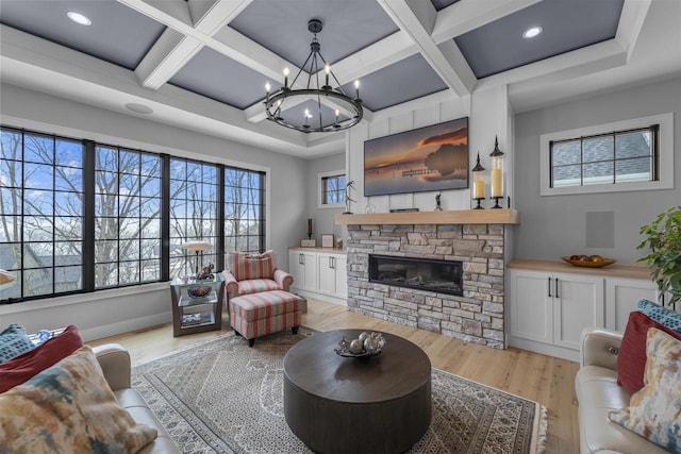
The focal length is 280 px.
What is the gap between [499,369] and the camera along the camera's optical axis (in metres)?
2.60

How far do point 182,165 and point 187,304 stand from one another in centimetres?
204

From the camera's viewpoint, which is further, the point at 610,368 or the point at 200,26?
the point at 200,26

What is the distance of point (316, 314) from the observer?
4.17m

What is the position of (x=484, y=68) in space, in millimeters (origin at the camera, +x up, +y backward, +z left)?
(1696, -3033, -1542)

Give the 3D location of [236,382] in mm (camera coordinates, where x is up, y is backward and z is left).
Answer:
(-1302, -2377, 870)

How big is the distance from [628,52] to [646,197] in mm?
1401

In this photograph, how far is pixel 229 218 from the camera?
184 inches

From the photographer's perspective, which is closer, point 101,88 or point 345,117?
point 101,88

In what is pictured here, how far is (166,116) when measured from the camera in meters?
3.63

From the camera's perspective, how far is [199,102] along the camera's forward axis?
11.7 ft

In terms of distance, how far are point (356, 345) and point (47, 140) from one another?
3.92m

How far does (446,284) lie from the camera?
350 cm

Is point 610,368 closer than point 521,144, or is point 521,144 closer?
point 610,368

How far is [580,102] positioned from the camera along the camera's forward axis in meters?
3.18

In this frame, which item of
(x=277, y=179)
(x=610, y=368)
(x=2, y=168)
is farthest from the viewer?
(x=277, y=179)

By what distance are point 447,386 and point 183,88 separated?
13.7 feet

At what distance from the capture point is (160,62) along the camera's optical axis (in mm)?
2646

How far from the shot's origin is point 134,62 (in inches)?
114

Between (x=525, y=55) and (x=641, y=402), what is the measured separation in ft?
9.66

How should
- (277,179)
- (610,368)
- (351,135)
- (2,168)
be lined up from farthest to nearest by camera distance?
(277,179) > (351,135) > (2,168) > (610,368)

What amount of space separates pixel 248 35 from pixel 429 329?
3671 mm

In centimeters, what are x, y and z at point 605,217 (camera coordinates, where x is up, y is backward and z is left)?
(10, -304, -285)
